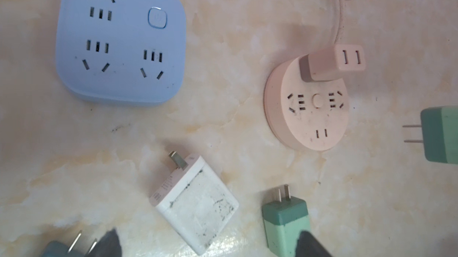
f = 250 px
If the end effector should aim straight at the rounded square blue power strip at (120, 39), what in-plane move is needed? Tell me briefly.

Just 3 in to the left and 2 in up.

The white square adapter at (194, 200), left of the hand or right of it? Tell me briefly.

The white square adapter at (194, 200)? left.

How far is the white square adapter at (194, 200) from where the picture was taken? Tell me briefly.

It's about 8 in away.

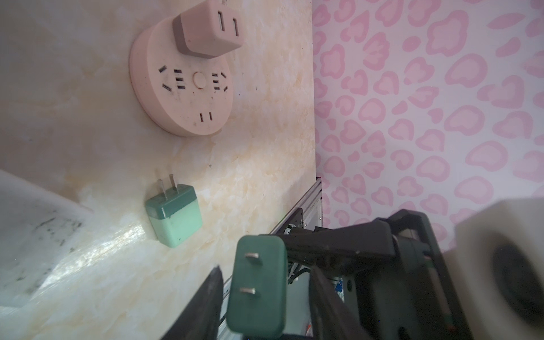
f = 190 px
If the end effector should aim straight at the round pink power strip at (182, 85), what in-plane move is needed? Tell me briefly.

Just 3 in to the left and 3 in up.

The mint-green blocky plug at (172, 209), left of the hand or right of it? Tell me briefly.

The mint-green blocky plug at (172, 209)? left.

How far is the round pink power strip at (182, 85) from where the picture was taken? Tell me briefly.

It's about 7 in away.

